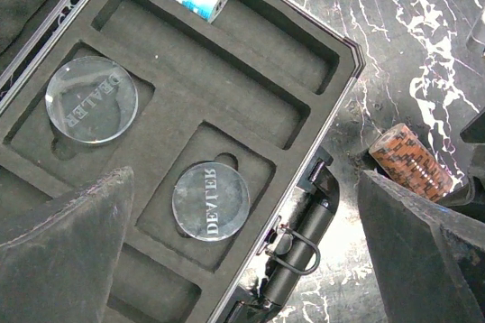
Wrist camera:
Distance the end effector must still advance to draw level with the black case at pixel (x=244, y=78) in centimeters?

15.2cm from the fingertips.

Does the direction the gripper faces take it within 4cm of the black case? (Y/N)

N

